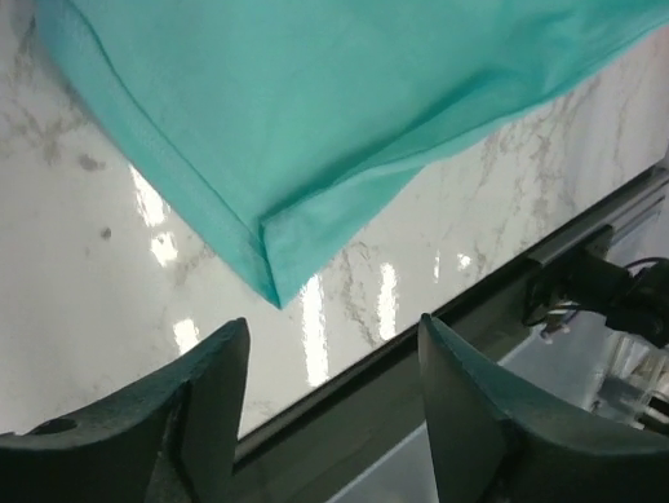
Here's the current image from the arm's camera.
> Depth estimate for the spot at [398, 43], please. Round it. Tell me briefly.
The depth at the spot at [398, 43] is 12 in.
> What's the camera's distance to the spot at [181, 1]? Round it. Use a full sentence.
Looking through the camera, the spot at [181, 1] is about 8 in away.
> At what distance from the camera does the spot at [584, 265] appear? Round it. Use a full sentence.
The distance from the camera to the spot at [584, 265] comes out to 24 in.
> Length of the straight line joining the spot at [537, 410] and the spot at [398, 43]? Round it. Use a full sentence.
Taking depth into account, the spot at [537, 410] and the spot at [398, 43] are 11 in apart.
